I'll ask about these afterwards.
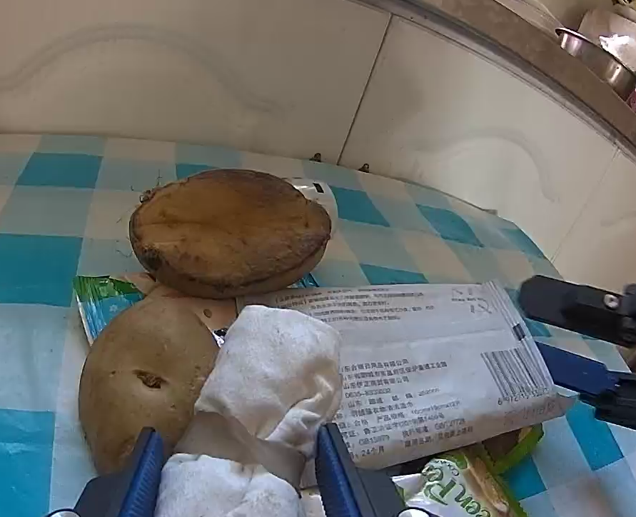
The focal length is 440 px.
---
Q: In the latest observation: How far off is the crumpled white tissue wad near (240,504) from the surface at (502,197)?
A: Looks like 51.1 centimetres.
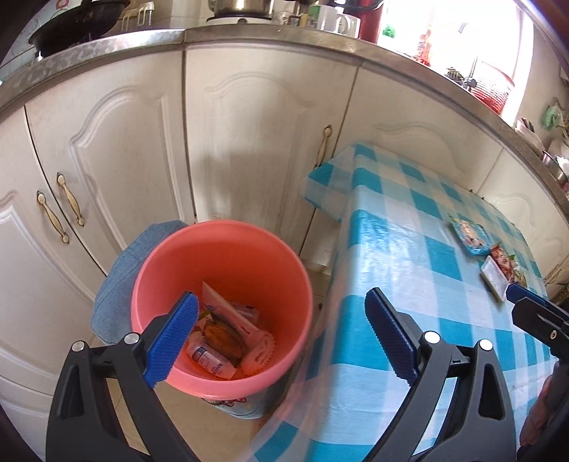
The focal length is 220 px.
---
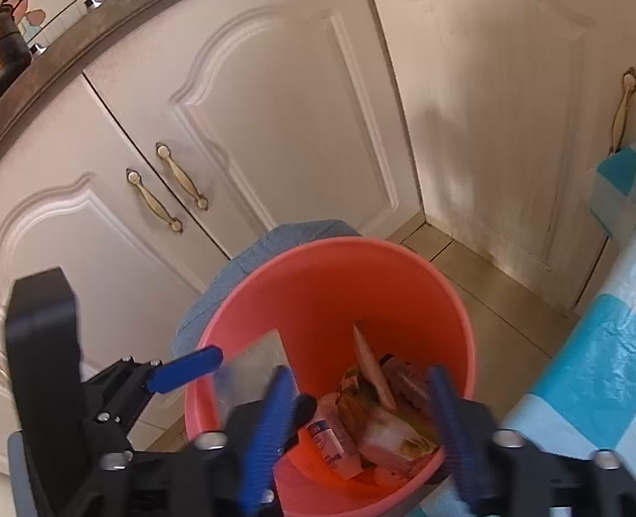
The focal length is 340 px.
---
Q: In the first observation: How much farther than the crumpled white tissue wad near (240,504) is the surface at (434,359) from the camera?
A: 8.6 centimetres farther.
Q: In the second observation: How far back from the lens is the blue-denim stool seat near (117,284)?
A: It's about 23.9 centimetres away.
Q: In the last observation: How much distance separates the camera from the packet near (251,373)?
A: 21.4 centimetres, roughly.
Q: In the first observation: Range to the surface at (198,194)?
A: About 18.9 centimetres.
